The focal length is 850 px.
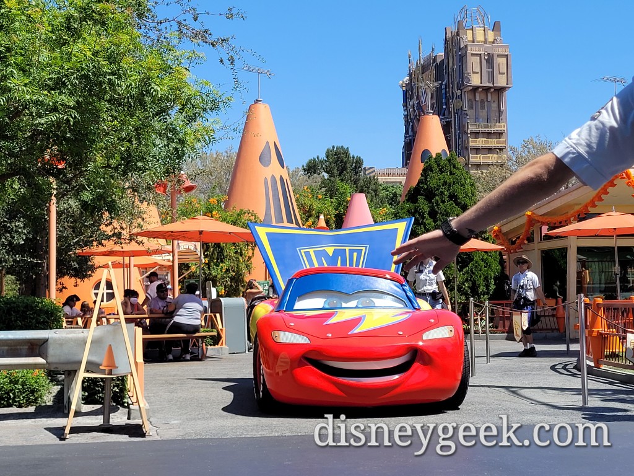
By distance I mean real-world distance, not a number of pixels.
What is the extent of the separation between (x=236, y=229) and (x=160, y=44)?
5091 mm

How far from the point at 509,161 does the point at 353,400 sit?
6156 cm

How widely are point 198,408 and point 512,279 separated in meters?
8.24

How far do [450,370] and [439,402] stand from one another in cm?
54

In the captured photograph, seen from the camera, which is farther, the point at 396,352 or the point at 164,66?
the point at 164,66

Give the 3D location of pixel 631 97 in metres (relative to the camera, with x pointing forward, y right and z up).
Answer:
(1.90, 0.70, 0.31)

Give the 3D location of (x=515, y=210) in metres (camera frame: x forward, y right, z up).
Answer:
(2.08, 0.48, 0.07)

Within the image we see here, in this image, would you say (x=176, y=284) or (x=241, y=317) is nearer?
(x=241, y=317)

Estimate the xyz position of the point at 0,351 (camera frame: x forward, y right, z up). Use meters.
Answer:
(7.92, -2.94, -1.05)

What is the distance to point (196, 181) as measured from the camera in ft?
200

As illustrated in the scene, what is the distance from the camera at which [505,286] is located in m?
24.0

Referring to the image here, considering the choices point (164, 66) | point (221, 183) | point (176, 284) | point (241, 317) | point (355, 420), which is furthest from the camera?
point (221, 183)

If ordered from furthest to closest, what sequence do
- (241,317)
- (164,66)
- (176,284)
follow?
(176,284), (241,317), (164,66)

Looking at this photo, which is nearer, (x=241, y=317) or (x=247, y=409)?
(x=247, y=409)

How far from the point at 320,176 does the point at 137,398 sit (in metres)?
63.9

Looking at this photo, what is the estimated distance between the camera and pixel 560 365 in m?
12.7

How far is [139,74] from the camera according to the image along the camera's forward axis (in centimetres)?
1080

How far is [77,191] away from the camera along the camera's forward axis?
12.3 m

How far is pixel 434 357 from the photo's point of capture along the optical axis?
7703mm

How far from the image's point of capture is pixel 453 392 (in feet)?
25.7

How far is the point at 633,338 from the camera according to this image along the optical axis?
1023cm

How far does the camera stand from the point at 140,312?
18.0m

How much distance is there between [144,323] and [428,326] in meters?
10.5
